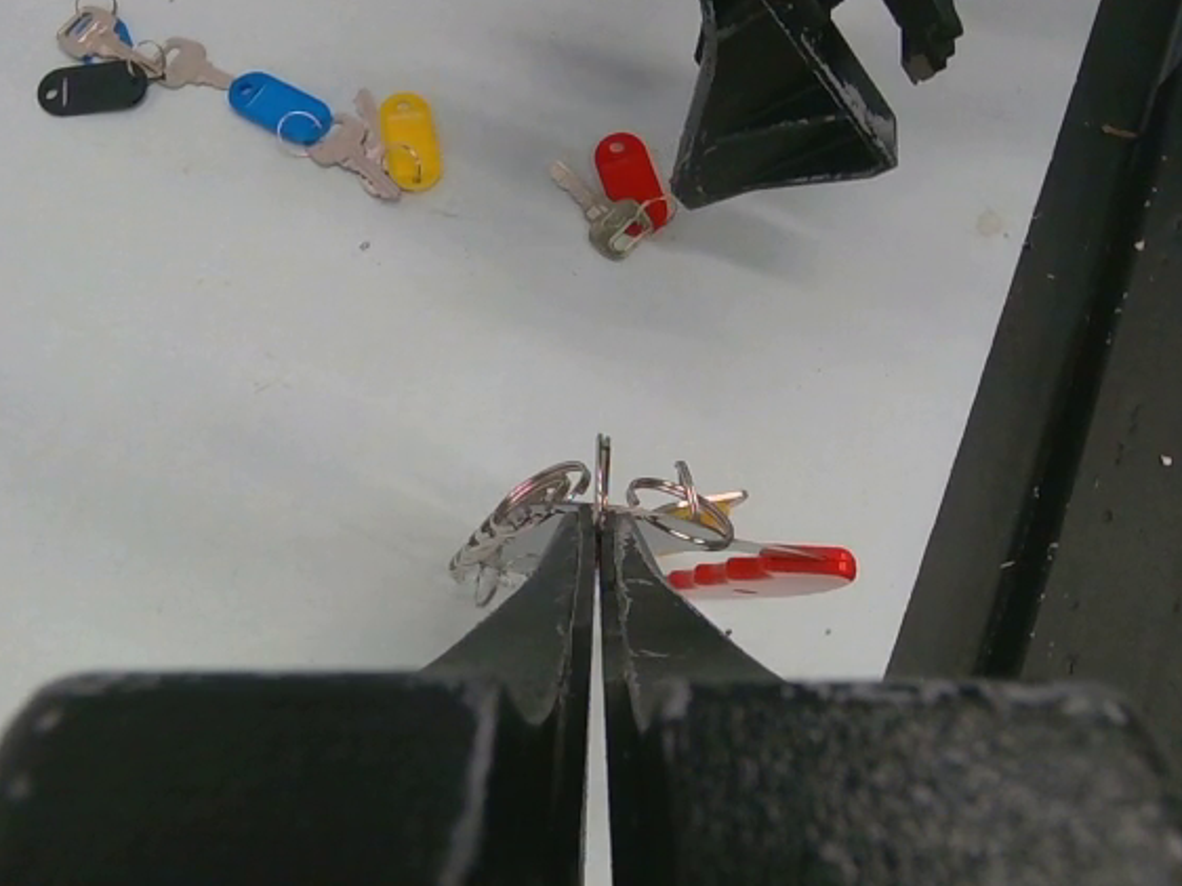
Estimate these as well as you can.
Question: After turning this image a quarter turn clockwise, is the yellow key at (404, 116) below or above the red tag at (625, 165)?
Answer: above

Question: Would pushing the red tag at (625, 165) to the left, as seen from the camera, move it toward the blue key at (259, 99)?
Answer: yes

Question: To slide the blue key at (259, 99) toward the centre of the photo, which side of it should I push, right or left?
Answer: left

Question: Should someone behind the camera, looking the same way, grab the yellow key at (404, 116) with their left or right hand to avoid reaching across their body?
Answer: left

